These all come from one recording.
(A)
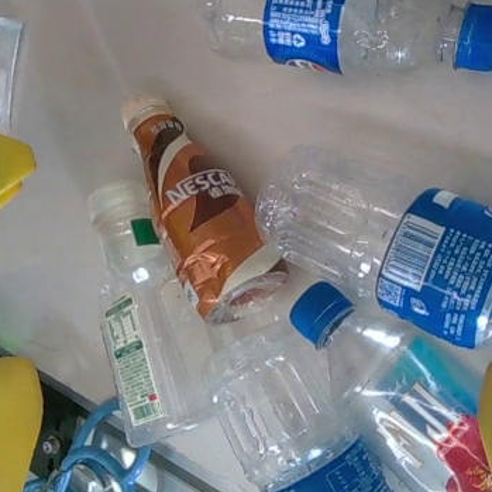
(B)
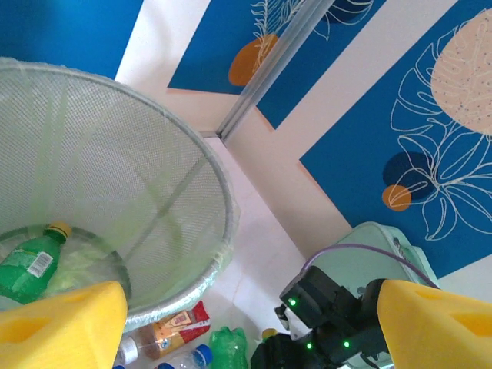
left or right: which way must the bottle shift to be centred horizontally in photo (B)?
Right.
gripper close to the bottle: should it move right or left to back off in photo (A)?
Left.
